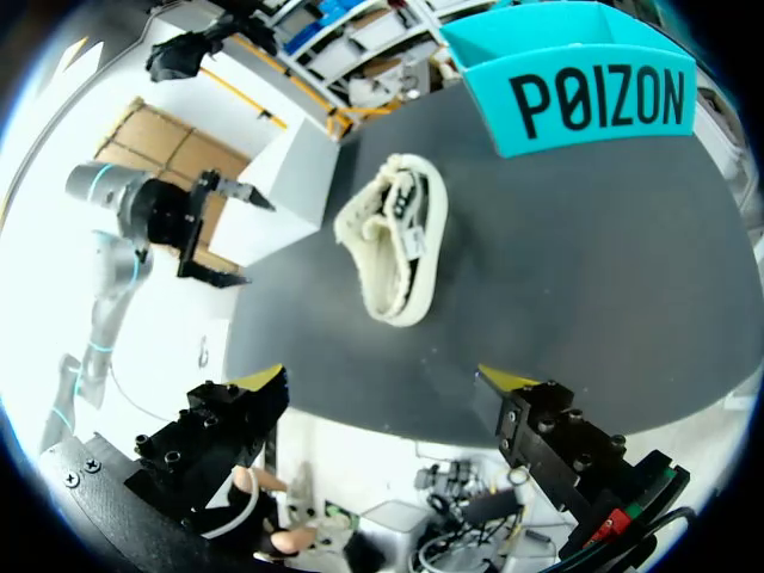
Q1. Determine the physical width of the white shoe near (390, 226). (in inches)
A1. 5.4

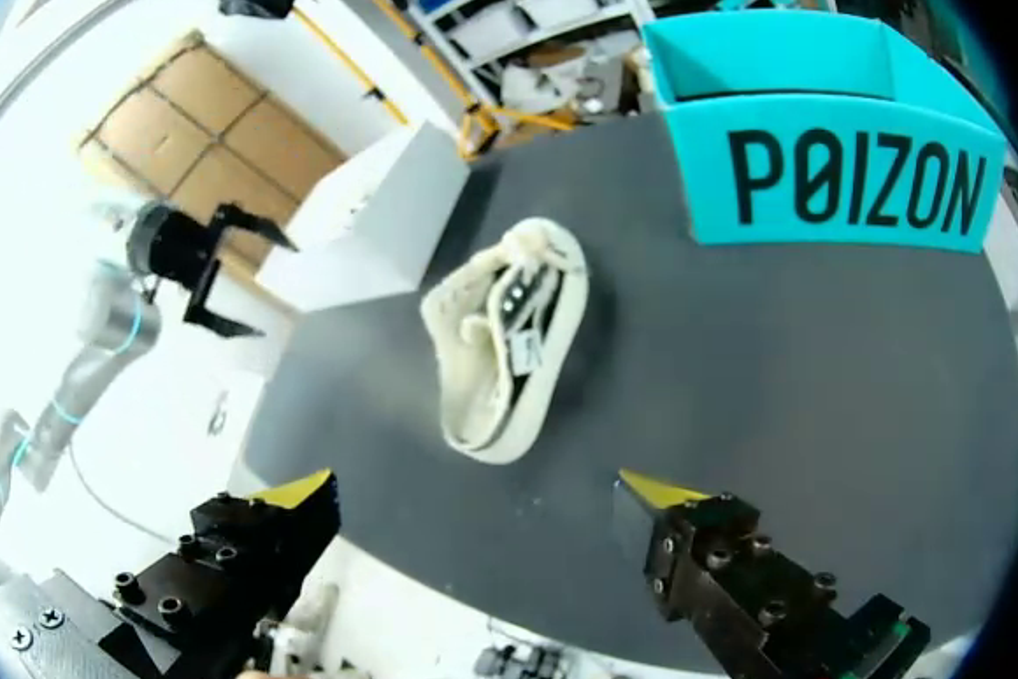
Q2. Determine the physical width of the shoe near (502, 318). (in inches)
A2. 5.3

